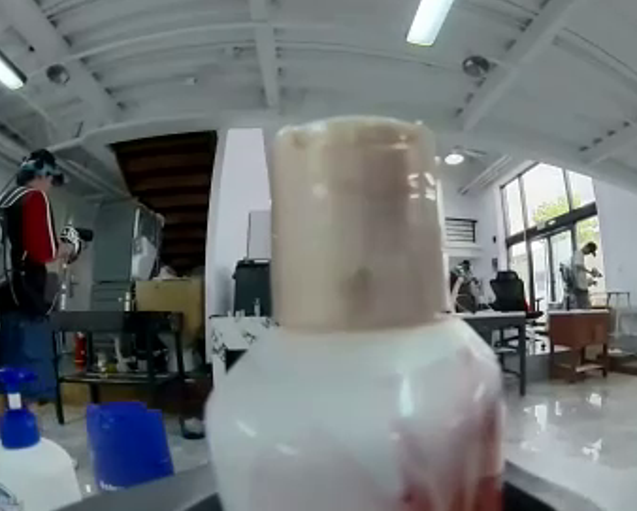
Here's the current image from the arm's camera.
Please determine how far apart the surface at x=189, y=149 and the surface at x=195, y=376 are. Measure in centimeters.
Approx. 240.5 centimeters

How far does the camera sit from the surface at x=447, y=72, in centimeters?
Approx. 217.9 centimeters

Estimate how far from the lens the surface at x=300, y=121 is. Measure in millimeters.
Approx. 2664 millimeters

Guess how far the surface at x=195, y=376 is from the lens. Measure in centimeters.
Approx. 227.4 centimeters

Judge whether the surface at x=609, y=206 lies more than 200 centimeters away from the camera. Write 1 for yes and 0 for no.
1

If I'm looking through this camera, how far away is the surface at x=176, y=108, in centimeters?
Approx. 257.0 centimeters

